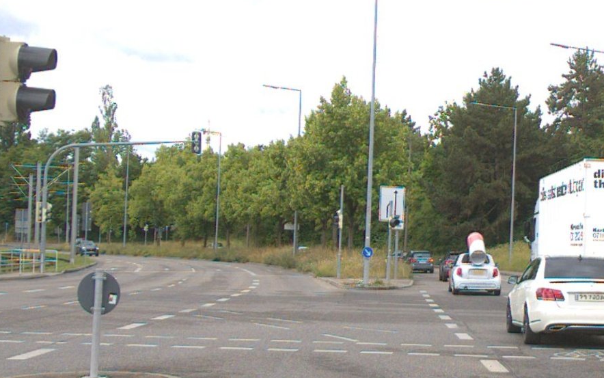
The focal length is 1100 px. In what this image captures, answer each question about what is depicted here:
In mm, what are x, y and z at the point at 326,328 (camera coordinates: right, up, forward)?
(480, -2557, 21232)

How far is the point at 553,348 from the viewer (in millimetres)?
17100

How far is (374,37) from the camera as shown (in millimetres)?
42901

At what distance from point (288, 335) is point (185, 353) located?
409 centimetres

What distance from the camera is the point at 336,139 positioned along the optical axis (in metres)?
62.7

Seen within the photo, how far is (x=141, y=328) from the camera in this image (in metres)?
20.2

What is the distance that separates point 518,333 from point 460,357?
5264 millimetres

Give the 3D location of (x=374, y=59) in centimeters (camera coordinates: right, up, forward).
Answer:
(282, 479, 4293)

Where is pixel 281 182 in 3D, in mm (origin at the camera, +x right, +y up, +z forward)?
(-1396, 406, 77539)

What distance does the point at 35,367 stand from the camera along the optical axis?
13.5m

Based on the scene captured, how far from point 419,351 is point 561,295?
2.42 m

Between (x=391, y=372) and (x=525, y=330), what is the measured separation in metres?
7.61

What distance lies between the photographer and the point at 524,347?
17.2 metres

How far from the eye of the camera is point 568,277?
16.8 metres

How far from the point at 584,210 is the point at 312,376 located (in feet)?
49.0

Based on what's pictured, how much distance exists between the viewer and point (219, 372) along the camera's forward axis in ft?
42.6

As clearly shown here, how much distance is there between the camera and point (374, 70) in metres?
42.9

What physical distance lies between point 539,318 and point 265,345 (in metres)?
4.32
